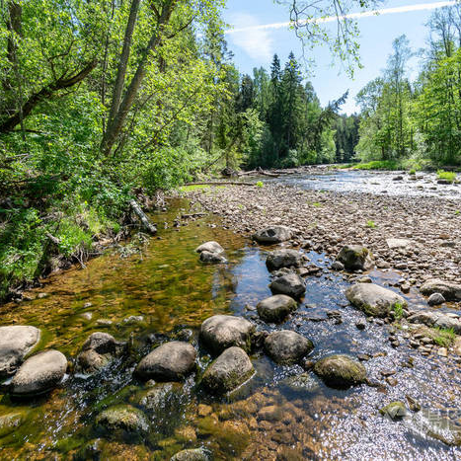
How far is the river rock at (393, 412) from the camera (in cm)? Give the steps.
Endpoints: (379, 411), (407, 411)
Real size: about 27.5 cm
Size in pixels = 407 - 379 = 28 px
Focal length: about 260 px
Distance from the camera = focal length * real size / size in pixels = 260 * 27.5 / 28 = 255.4 cm
